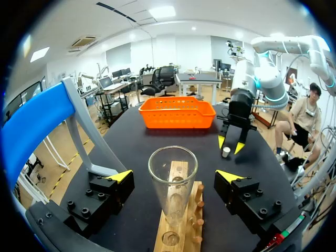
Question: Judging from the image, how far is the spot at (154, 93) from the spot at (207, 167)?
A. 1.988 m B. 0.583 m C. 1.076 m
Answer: A

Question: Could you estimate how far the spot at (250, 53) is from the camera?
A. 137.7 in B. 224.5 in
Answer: A

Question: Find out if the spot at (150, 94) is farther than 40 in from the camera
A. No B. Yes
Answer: B

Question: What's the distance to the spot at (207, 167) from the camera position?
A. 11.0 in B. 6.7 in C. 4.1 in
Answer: A

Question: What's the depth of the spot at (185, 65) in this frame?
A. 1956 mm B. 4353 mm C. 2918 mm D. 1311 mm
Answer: B

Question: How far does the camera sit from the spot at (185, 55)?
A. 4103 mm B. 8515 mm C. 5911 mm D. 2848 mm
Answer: A

